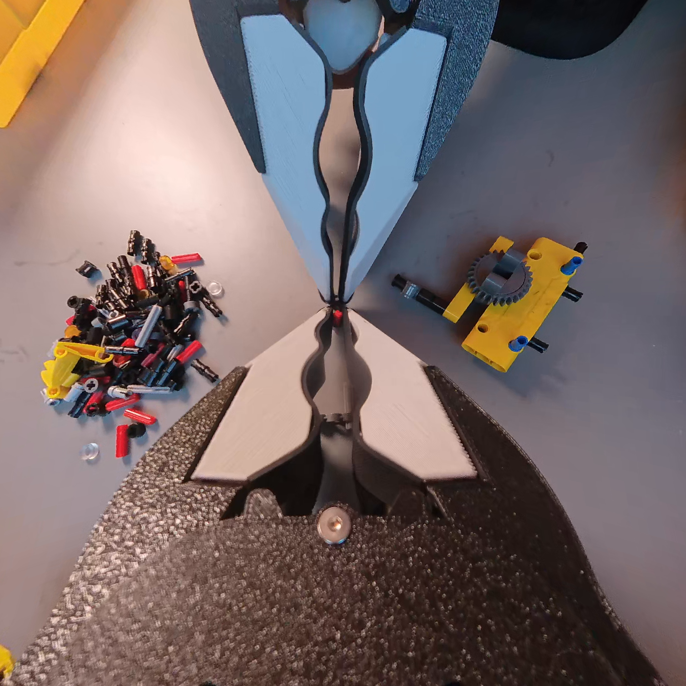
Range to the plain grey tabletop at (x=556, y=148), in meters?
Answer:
It's 0.176 meters away.
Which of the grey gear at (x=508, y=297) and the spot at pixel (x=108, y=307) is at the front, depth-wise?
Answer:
Closer: the grey gear at (x=508, y=297)
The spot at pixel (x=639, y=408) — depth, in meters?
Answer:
I'd estimate 0.142 meters.
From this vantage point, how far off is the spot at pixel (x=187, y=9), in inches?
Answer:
Roughly 8.6 inches from the viewpoint.
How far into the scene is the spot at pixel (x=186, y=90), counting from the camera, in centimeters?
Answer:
20.2 centimeters, roughly.
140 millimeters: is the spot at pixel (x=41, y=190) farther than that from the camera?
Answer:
yep
